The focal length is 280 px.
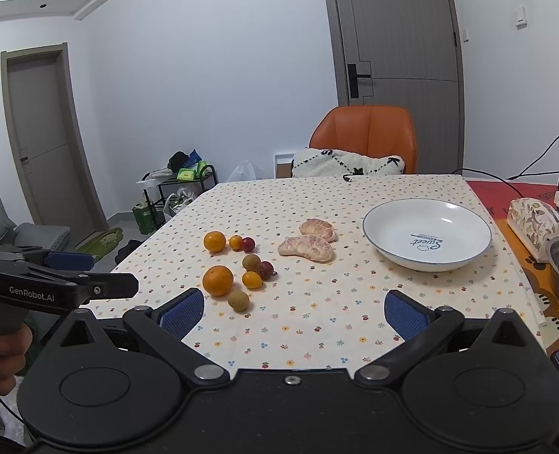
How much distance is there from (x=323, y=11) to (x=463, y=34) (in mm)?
947

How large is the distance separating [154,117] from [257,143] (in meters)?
0.963

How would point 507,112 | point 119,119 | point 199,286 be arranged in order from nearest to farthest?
point 199,286 < point 507,112 < point 119,119

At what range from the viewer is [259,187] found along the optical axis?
77.2 centimetres

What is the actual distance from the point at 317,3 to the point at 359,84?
0.656 metres

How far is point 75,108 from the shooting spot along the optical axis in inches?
83.40

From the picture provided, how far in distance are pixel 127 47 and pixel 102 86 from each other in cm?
48.4

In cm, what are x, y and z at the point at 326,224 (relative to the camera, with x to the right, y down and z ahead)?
(8.1, -0.4, 47.9)

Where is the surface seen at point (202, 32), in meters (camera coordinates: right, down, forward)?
(-0.597, -1.454, 1.705)

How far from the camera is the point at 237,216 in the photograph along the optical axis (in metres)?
0.619

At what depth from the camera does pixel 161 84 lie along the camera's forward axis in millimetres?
1978

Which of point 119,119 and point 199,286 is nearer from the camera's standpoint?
point 199,286

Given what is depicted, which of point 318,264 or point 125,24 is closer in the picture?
point 318,264

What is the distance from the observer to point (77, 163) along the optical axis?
88.84 inches

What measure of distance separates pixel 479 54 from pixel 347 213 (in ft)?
4.855

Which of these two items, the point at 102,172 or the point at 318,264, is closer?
the point at 318,264

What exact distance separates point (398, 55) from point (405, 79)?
0.562 ft

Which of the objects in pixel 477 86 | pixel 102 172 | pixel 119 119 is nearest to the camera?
pixel 477 86

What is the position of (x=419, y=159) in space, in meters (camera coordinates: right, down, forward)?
(0.977, -0.475, 1.778)

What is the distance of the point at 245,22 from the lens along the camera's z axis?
1618 millimetres

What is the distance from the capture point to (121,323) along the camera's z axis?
8.2cm

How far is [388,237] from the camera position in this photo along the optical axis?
439 mm

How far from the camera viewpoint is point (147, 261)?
49.1 centimetres
